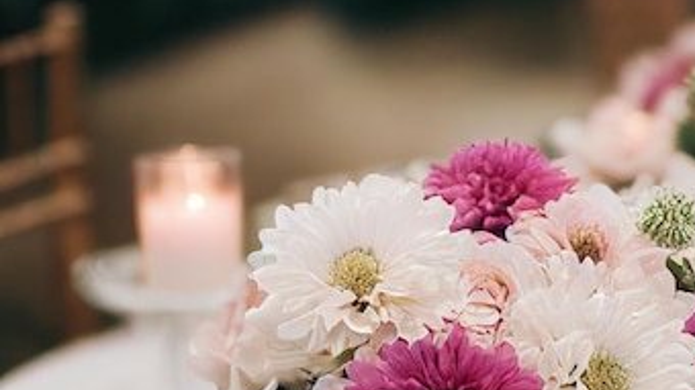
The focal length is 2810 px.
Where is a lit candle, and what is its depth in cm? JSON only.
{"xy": [189, 217], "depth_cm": 166.3}
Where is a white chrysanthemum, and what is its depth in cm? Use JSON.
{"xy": [614, 378], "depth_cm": 122.2}
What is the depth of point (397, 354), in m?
1.206
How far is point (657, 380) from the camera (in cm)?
122.0
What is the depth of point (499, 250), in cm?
125.2
